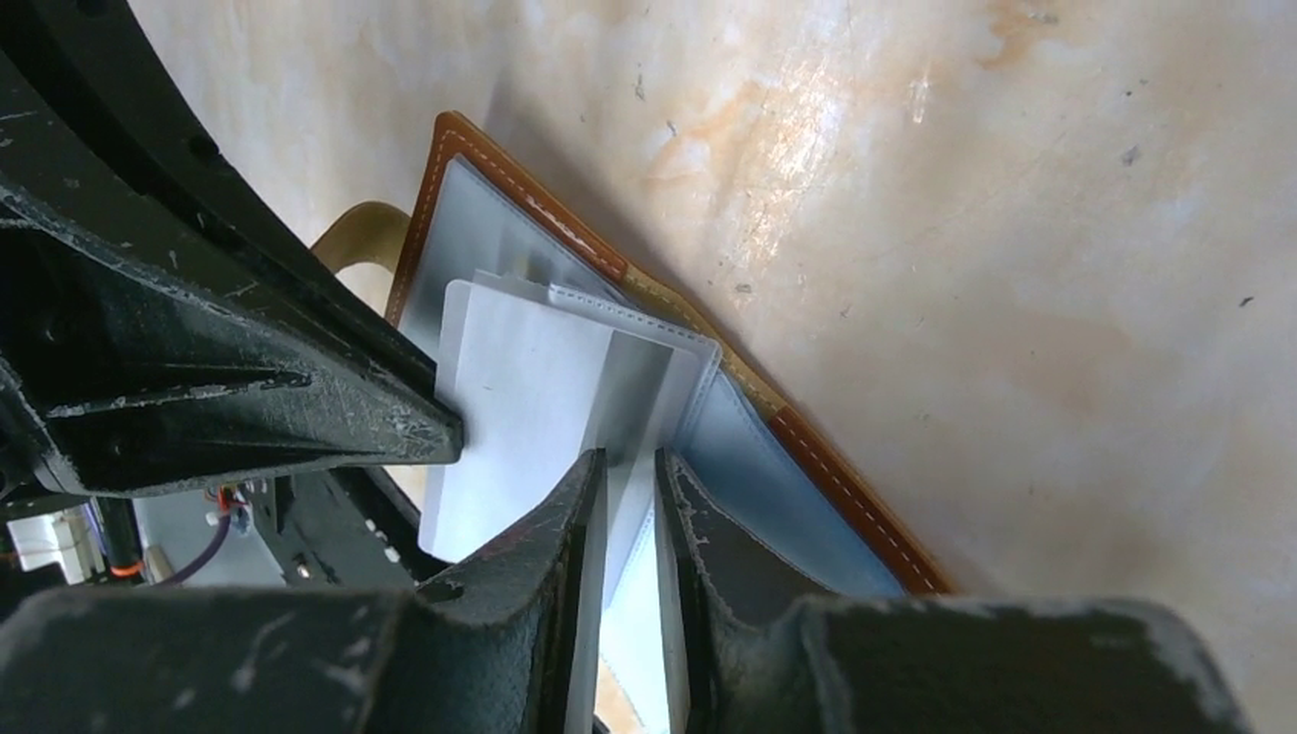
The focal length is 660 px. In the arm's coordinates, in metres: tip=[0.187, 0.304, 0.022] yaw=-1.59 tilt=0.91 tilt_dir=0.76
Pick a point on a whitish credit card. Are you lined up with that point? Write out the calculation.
Whitish credit card: pixel (513, 405)
Where the gripper would land, going straight down: (631, 462)
Offset right in the image: about -0.021 m
Offset up in the image: about 0.013 m
Image right, in the arm's axes = (cos(yaw), sin(yaw)) = (cos(-1.59), sin(-1.59)) = (-0.019, -1.000)
Image up, in the arm's axes = (-sin(yaw), cos(yaw)) = (1.000, -0.019)
Move = offset right * image right + offset up * image up = -0.021 * (-0.019, -1.000) + 0.013 * (1.000, -0.019) = (0.013, 0.021) m
Target = tip + move = (0.187, 0.304) + (0.013, 0.021) = (0.200, 0.325) m
Length of the move = sqrt(0.013^2 + 0.021^2) = 0.025 m
Lined up (within 0.02 m)? 0.025 >= 0.02, so no
